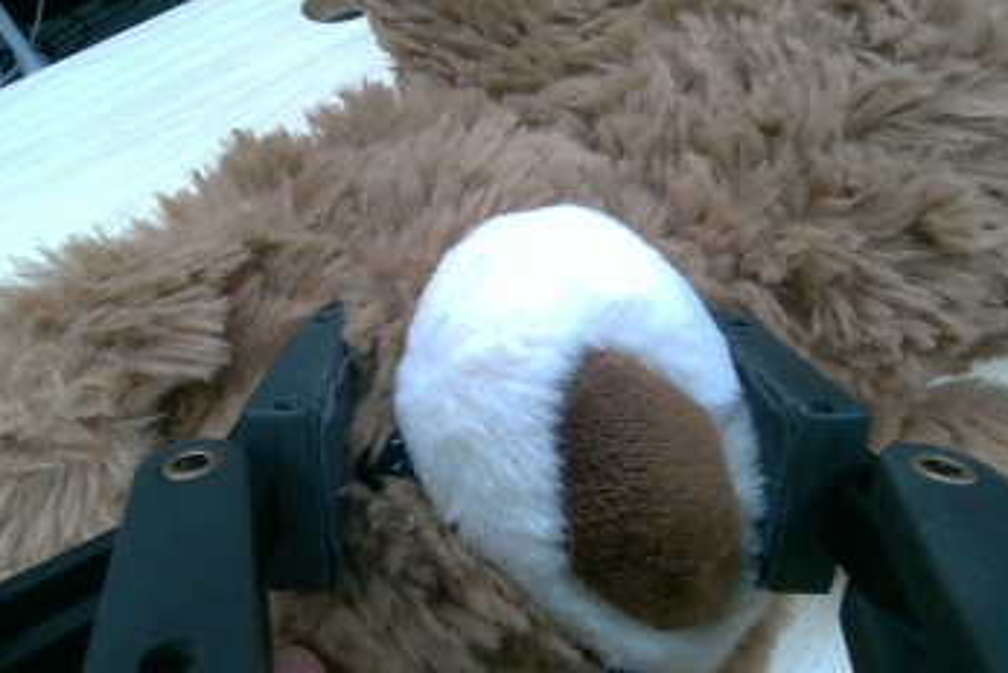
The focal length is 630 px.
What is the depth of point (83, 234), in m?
0.251
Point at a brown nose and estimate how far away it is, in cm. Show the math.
Location: (654, 520)
Endpoints: (642, 364), (662, 629)
Size in pixels = sqrt((662 - 642)^2 + (629 - 364)^2) = 266 px
Physical size: about 3.3 cm
Distance from the camera = focal length * physical size / size in pixels = 630 * 3.3 / 266 = 7.8 cm
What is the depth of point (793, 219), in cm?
13.7
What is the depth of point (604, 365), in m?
0.083
